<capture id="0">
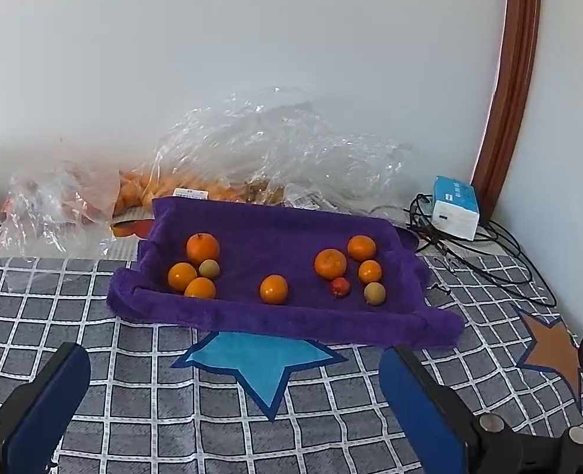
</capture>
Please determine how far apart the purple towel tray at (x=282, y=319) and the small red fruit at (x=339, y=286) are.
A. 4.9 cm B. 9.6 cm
B
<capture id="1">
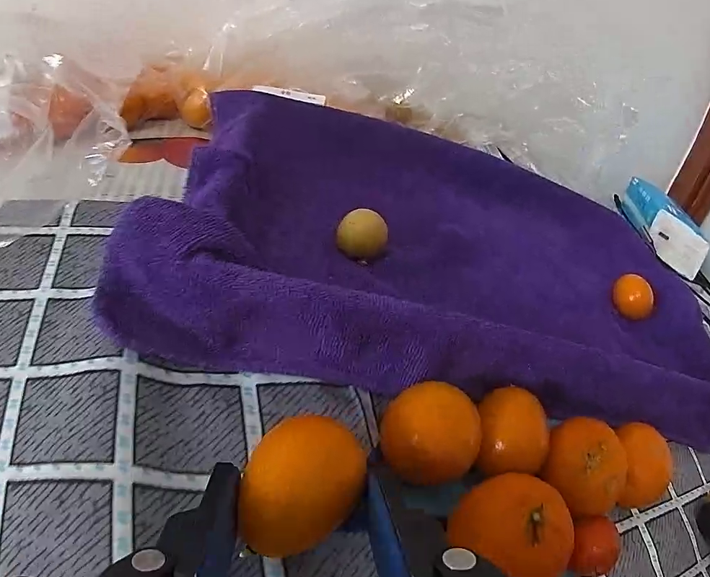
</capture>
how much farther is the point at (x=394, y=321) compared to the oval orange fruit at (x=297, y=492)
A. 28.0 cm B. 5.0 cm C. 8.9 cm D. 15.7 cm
B
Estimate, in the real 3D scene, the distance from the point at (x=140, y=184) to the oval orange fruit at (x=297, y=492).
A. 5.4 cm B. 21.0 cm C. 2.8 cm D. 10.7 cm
B
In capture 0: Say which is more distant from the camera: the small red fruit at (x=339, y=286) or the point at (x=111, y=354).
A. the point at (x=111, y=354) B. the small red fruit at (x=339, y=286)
B
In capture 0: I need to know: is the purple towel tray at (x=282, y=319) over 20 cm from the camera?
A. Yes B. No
A
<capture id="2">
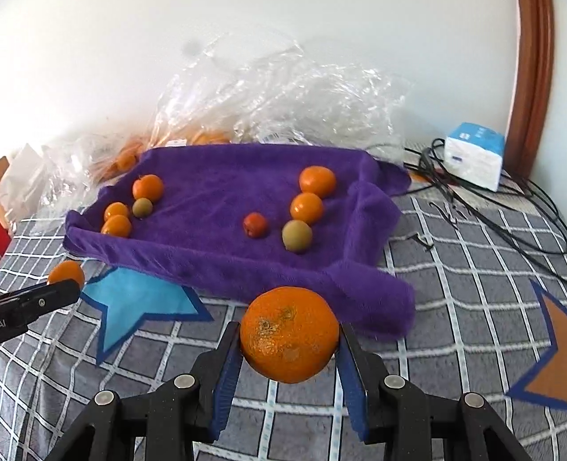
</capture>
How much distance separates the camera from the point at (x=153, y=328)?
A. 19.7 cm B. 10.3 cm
A
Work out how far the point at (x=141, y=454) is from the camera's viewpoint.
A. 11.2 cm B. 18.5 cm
A
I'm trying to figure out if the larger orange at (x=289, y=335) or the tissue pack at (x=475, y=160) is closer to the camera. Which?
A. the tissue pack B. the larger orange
B
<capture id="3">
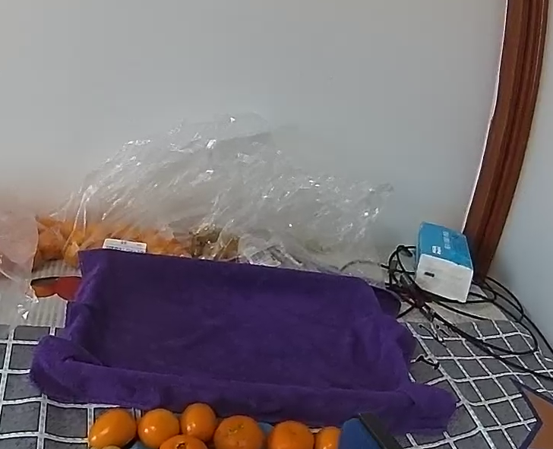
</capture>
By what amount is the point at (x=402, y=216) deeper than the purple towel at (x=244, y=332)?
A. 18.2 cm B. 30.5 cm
B
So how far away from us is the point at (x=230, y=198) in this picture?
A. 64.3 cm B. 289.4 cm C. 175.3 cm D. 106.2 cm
A
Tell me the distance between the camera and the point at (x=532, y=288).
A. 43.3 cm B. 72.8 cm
B
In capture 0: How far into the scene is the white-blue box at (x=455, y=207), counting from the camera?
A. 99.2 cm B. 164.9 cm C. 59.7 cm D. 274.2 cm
C
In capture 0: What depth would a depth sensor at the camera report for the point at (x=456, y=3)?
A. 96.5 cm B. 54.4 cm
B
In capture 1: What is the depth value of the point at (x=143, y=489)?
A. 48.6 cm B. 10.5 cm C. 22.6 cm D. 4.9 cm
B
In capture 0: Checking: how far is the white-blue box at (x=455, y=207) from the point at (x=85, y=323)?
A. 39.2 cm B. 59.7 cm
B
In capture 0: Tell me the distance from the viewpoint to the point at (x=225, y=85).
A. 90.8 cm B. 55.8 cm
B
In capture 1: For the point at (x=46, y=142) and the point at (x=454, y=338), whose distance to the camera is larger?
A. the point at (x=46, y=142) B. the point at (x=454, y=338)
A
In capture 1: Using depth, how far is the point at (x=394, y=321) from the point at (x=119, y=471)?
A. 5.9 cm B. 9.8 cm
B
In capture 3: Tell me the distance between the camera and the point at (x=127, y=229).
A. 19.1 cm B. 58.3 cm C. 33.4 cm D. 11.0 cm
B
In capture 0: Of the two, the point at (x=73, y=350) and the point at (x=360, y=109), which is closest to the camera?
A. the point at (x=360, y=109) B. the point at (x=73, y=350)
B
